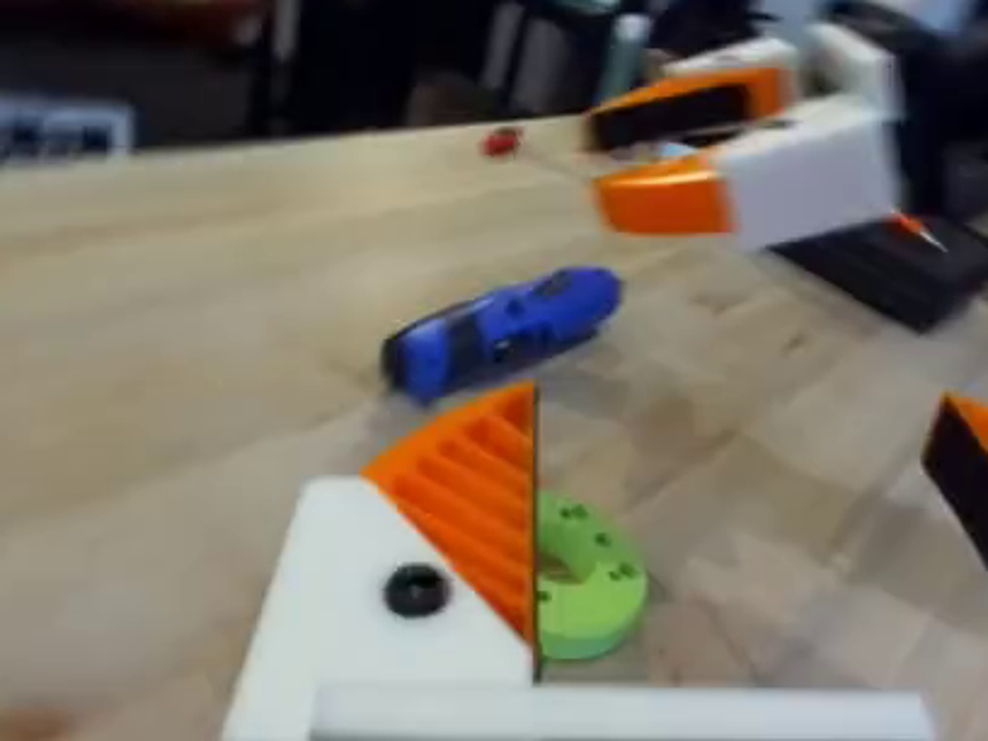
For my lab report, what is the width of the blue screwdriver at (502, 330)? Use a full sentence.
In reality, the blue screwdriver at (502, 330) is 2.0 inches wide.

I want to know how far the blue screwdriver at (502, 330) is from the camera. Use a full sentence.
In this image, the depth of the blue screwdriver at (502, 330) is roughly 20.2 inches.

